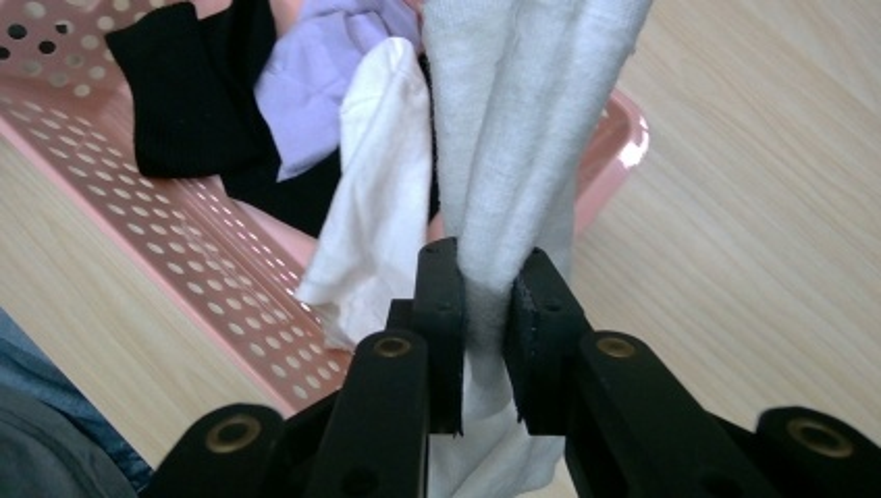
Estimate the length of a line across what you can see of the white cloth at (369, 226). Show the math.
Actual span ≈ 17.9 cm
Edges: (340, 348), (413, 49)
Span in the image = sqrt((413 - 340)^2 + (348 - 49)^2) = 308 px
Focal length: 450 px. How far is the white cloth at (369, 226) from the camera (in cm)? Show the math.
Distance from the camera = focal length * actual span / span in the image = 450 * 17.9 / 308 = 26.2 cm
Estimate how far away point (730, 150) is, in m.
0.274
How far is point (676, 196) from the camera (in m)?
0.276
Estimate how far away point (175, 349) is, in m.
0.301
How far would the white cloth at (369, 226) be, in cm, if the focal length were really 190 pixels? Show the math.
Distance from the camera = focal length * actual span / span in the image = 190 * 17.9 / 308 = 11.0 cm
